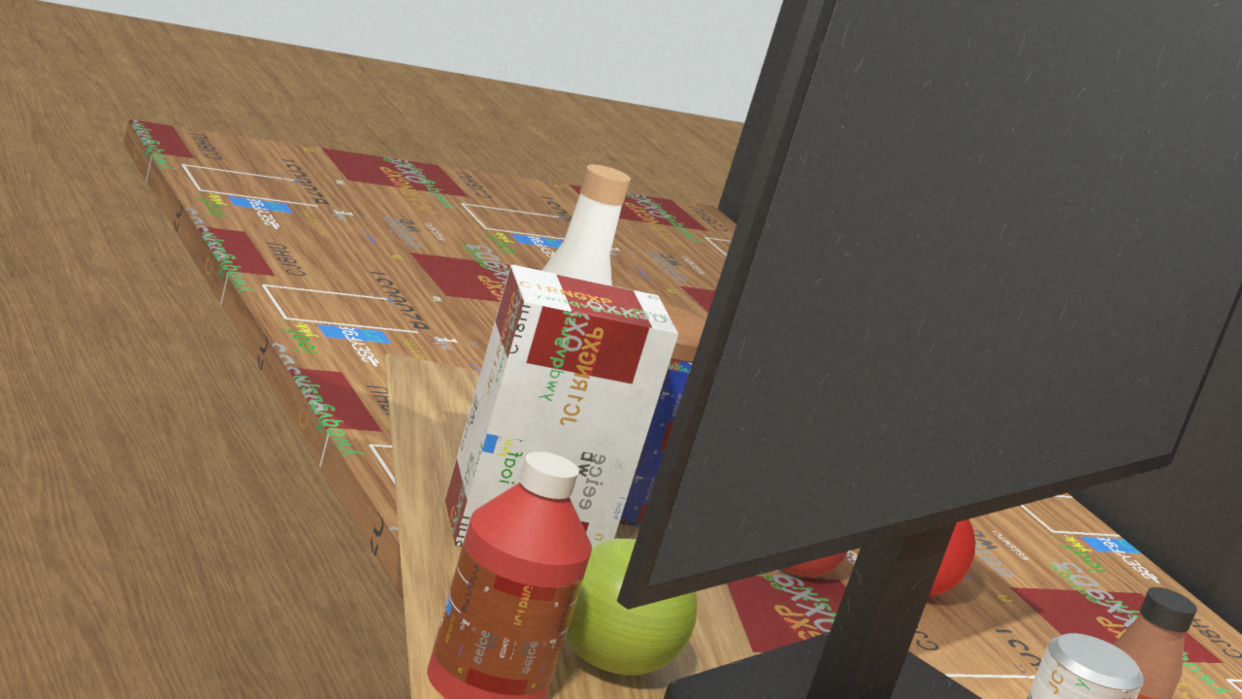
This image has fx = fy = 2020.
The bottle near x=1159, y=641 lies at roughly 118 cm from the camera.
In the depth comparison of point x=406, y=387 and the box near x=564, y=393, the closer one is the box near x=564, y=393.
The estimated depth of point x=1124, y=124 from the camera is 110 cm.
Between point x=391, y=255 and point x=114, y=86, the one that comes first in depth is point x=391, y=255.
Straight-line distance, the box near x=564, y=393 to point x=317, y=239: 57 cm.
Of point x=317, y=239 and point x=1034, y=655, the one nearer the lens is point x=1034, y=655.
Measured point to point, the bottle near x=1159, y=641 and point x=1034, y=655 are 22 cm apart.
